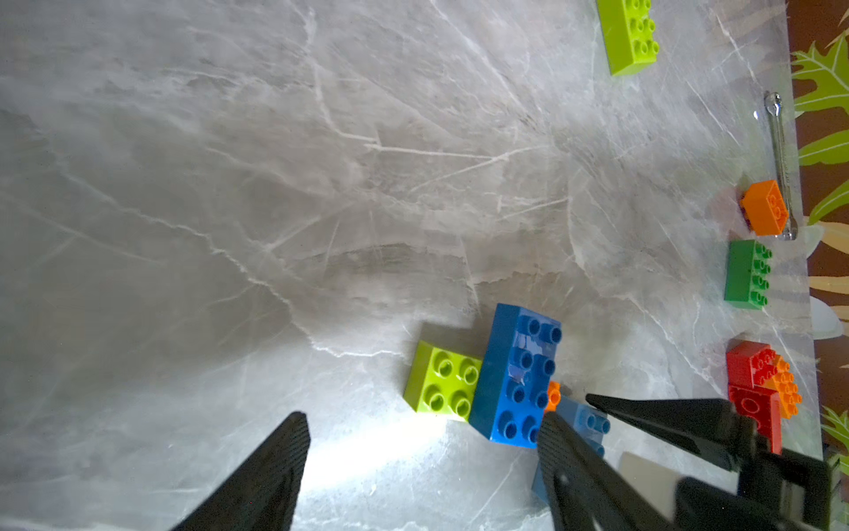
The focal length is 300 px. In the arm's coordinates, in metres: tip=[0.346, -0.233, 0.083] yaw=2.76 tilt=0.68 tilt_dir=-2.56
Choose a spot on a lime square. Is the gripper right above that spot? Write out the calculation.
Lime square: pixel (444, 381)
Spot straight below the gripper: (367, 373)
Gap right in the image ≈ 0.036 m
Gap up in the image ≈ -0.003 m
Image right, in the arm's axes = (cos(yaw), sin(yaw)) = (cos(2.76), sin(2.76)) = (-0.928, 0.372)
Image up, in the arm's axes = (-sin(yaw), cos(yaw)) = (-0.372, -0.928)
Move = gap right · image right + gap up · image up = 0.036 · (-0.928, 0.372) + (-0.003) · (-0.372, -0.928) = (-0.032, 0.016) m
Target = tip + move = (0.346, -0.233) + (-0.032, 0.016) = (0.314, -0.217) m
Distance to move = √((-0.032)² + 0.016²) = 0.036 m
Lined up (within 0.02 m)? 0.036 ≥ 0.02, so no
